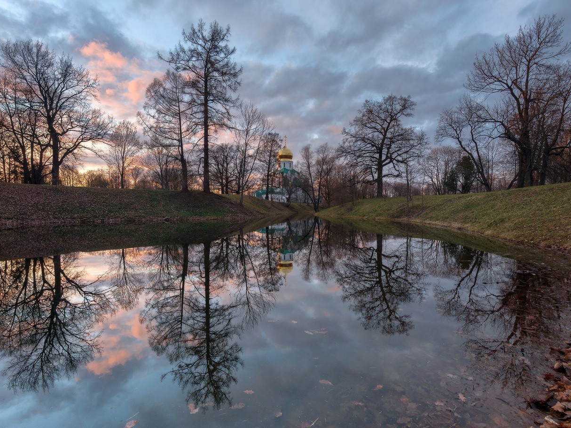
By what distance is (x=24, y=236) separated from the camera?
14446 mm

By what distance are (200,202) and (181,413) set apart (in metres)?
28.0

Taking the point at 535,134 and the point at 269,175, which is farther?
the point at 269,175

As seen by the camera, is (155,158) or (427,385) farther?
(155,158)

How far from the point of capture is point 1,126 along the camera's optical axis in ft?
87.8

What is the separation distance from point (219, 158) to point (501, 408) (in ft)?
178

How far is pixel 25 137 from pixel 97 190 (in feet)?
30.4

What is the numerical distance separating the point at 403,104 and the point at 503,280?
33739 millimetres

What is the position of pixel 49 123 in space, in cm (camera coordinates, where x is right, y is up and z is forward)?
(-2119, 815, 2522)

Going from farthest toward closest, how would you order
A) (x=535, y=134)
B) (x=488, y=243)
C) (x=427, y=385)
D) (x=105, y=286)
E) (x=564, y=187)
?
(x=535, y=134) → (x=564, y=187) → (x=488, y=243) → (x=105, y=286) → (x=427, y=385)

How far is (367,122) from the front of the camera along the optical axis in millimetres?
37978

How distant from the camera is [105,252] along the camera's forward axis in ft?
36.9

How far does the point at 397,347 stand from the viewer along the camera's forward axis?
4307mm

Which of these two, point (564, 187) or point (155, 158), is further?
point (155, 158)

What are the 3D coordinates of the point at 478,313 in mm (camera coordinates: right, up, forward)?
(3849, -1981, 5545)

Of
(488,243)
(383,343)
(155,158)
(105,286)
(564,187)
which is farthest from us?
(155,158)

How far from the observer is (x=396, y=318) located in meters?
5.45

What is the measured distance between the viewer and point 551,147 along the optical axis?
22.7m

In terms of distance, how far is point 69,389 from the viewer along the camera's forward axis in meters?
3.40

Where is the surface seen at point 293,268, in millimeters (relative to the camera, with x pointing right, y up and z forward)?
(288, -1962, 10045)

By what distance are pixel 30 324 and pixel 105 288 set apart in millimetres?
2167

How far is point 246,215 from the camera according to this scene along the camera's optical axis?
115 feet

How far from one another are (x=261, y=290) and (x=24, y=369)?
4.64m
